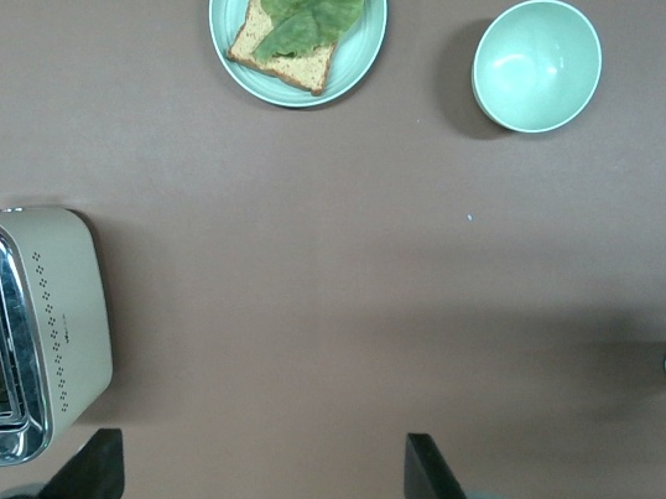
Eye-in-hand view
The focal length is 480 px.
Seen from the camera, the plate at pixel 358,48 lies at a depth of 55 centimetres.
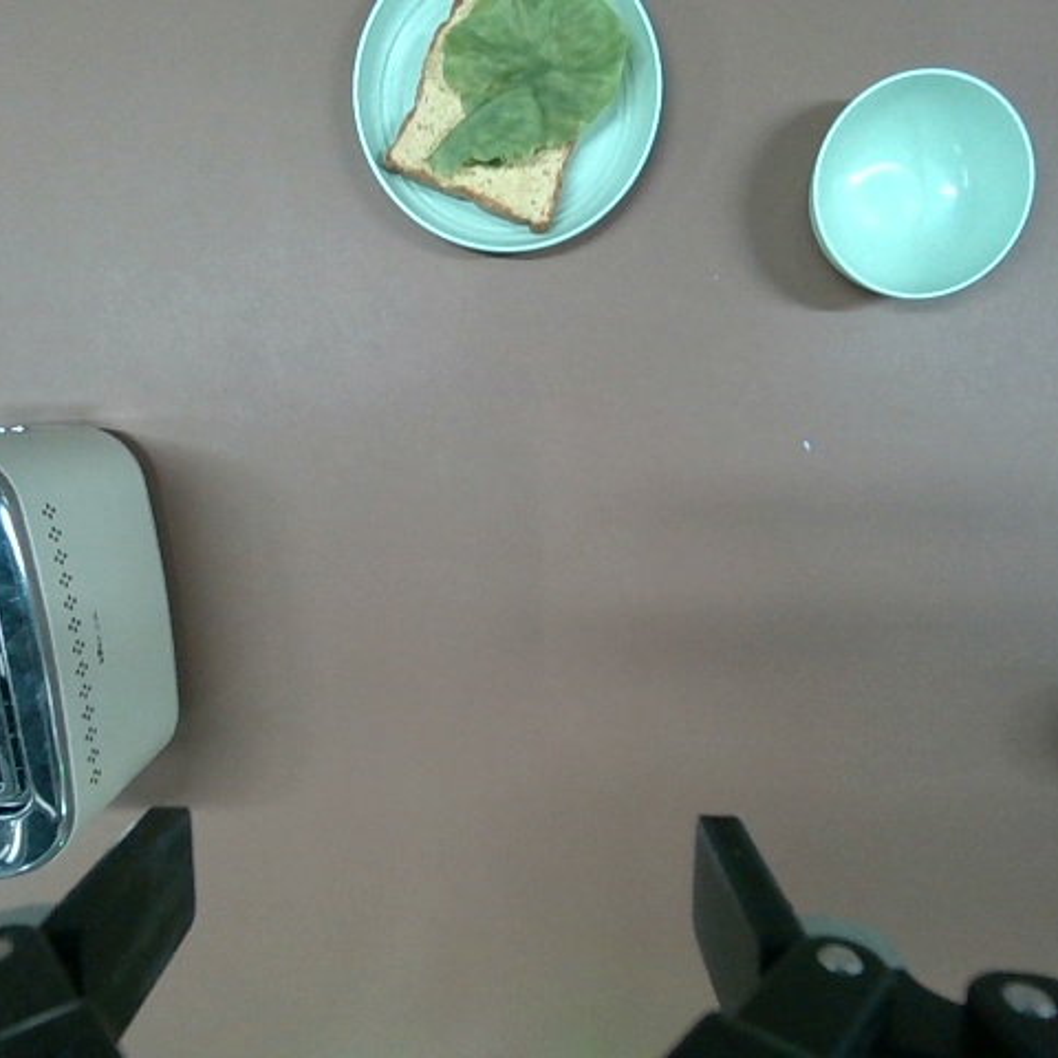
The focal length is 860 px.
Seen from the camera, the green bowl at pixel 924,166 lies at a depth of 55 centimetres.
